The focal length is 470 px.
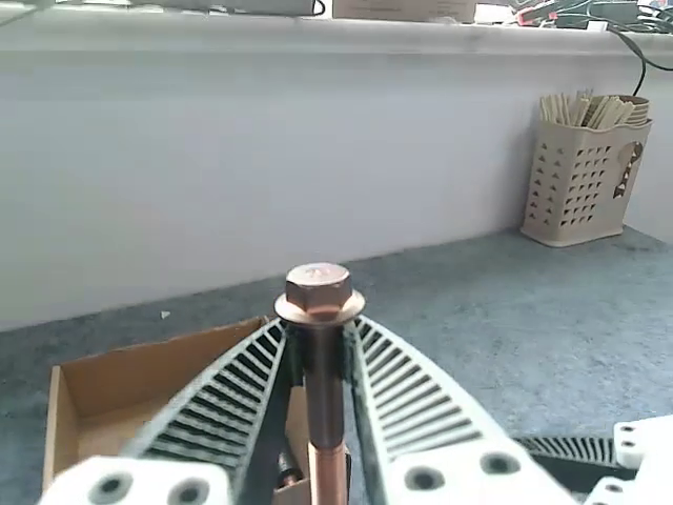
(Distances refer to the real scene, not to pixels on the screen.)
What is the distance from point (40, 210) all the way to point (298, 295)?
0.39m

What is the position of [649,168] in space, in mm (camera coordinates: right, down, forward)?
(487, -130, 740)

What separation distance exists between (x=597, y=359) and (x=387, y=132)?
310 mm

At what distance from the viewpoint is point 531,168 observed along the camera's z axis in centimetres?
65.2

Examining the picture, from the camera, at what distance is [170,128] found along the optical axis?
0.44 metres

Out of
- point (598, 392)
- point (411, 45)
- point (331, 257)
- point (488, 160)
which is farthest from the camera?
point (488, 160)

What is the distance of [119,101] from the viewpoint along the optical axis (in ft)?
1.34

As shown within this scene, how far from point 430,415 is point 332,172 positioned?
45.4 cm

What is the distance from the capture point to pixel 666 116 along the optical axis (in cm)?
70.6

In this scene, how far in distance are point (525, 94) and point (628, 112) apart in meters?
0.12

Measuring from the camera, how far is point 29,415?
13.92 inches

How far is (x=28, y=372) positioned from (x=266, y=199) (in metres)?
0.26

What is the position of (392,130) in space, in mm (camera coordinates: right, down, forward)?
(64, -137, 538)

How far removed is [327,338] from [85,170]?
1.255ft

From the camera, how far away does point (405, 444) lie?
83 millimetres

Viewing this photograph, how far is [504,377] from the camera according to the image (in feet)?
1.31

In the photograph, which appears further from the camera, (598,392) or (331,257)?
(331,257)

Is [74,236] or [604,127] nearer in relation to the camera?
[74,236]

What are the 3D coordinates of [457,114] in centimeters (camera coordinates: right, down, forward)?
(14.5, -16.5, 56.8)

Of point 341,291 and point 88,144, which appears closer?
point 341,291

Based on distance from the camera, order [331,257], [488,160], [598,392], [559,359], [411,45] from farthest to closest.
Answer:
[488,160] → [331,257] → [411,45] → [559,359] → [598,392]

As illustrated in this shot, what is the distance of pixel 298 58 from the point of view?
458mm

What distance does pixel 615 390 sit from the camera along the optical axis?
0.39 meters
